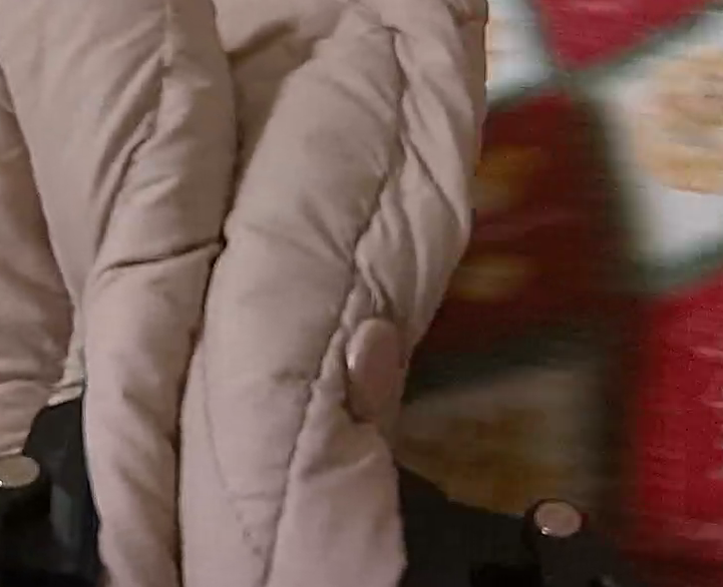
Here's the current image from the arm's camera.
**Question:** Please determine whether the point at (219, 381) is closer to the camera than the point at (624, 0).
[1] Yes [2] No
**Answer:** 1

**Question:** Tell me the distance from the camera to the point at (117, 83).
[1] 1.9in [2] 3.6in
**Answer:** 2

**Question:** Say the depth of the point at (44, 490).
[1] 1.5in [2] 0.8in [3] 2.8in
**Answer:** 3

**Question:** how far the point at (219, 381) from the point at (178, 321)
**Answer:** 0.5in

